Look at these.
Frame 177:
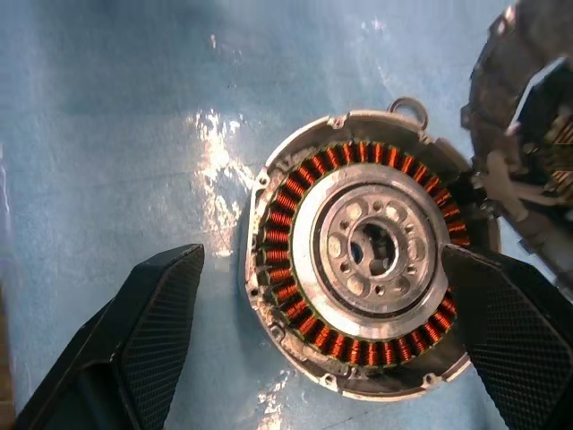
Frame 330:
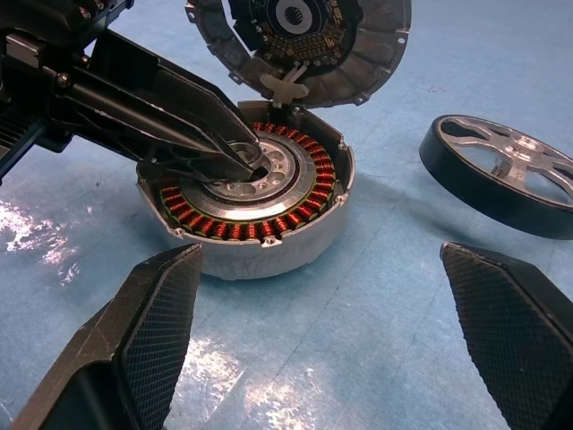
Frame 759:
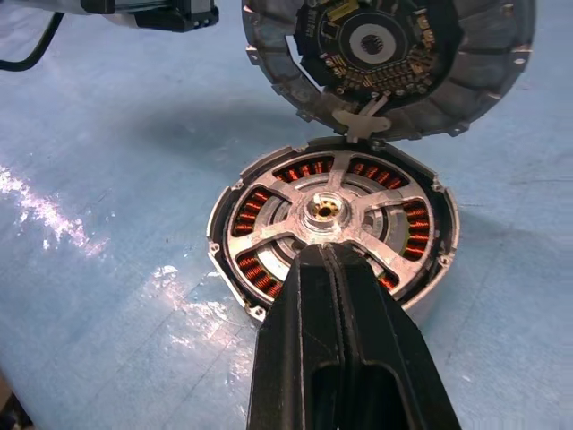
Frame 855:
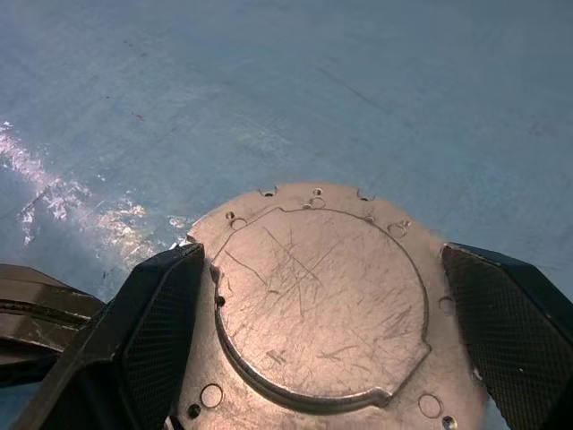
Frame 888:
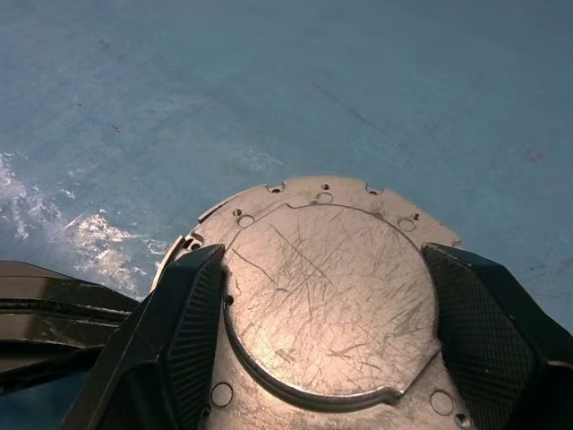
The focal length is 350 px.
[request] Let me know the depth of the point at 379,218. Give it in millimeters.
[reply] The depth of the point at 379,218 is 108 millimeters.
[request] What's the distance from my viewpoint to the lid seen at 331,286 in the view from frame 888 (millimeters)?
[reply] Measured from the camera, the lid seen at 331,286 in the view from frame 888 is 94 millimeters away.
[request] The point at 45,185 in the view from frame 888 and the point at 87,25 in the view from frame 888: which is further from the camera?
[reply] Out of the point at 45,185 in the view from frame 888 and the point at 87,25 in the view from frame 888, the one further from the camera is the point at 87,25 in the view from frame 888.
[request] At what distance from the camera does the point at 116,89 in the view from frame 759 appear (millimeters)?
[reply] The depth of the point at 116,89 in the view from frame 759 is 314 millimeters.
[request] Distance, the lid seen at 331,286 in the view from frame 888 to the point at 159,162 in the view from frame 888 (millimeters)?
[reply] The direct distance between the lid seen at 331,286 in the view from frame 888 and the point at 159,162 in the view from frame 888 works out to 124 millimeters.
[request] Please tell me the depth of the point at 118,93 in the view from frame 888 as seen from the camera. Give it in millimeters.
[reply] Seen from the camera, the point at 118,93 in the view from frame 888 lies at a depth of 212 millimeters.
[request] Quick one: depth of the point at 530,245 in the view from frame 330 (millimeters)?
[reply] The distance from the camera to the point at 530,245 in the view from frame 330 comes out to 172 millimeters.
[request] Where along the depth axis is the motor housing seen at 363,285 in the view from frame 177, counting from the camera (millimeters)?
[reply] The camera depth at the motor housing seen at 363,285 in the view from frame 177 is 124 millimeters.
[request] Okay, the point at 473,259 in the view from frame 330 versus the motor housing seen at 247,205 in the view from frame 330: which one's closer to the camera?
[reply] Out of the point at 473,259 in the view from frame 330 and the motor housing seen at 247,205 in the view from frame 330, closest to the camera is the point at 473,259 in the view from frame 330.
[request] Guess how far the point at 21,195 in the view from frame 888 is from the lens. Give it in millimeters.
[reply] Along the camera's viewing axis, the point at 21,195 in the view from frame 888 is 168 millimeters out.
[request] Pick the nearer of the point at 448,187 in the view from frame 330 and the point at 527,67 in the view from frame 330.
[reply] Out of the point at 448,187 in the view from frame 330 and the point at 527,67 in the view from frame 330, closest to the camera is the point at 448,187 in the view from frame 330.
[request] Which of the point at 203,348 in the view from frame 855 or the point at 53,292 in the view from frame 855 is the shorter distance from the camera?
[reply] Comparing the point at 203,348 in the view from frame 855 with the point at 53,292 in the view from frame 855, the nearer to the camera is the point at 203,348 in the view from frame 855.
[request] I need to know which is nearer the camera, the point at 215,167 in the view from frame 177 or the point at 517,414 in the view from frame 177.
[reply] Of the point at 215,167 in the view from frame 177 and the point at 517,414 in the view from frame 177, nearest the camera position is the point at 517,414 in the view from frame 177.
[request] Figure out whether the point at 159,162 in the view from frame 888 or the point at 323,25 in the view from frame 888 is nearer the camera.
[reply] Comparing the point at 323,25 in the view from frame 888 with the point at 159,162 in the view from frame 888, the nearer to the camera is the point at 159,162 in the view from frame 888.
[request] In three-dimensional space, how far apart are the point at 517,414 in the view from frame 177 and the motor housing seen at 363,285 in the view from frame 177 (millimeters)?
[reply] distance from the point at 517,414 in the view from frame 177 to the motor housing seen at 363,285 in the view from frame 177 is roughly 59 millimeters
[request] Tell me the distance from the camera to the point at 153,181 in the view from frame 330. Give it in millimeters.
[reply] Judging by eye, the point at 153,181 in the view from frame 330 is 155 millimeters from the camera.
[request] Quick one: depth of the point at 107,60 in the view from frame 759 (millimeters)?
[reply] The distance from the camera to the point at 107,60 in the view from frame 759 comes out to 355 millimeters.
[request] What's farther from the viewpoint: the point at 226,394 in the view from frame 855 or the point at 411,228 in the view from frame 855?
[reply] Between the point at 226,394 in the view from frame 855 and the point at 411,228 in the view from frame 855, the more distant from the lens is the point at 411,228 in the view from frame 855.
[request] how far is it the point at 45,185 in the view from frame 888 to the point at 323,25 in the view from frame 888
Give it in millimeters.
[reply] The vector from the point at 45,185 in the view from frame 888 to the point at 323,25 in the view from frame 888 has a length of 206 millimeters.
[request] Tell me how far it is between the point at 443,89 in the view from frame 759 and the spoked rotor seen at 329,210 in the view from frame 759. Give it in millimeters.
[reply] Straight-line distance, the point at 443,89 in the view from frame 759 to the spoked rotor seen at 329,210 in the view from frame 759: 59 millimeters.
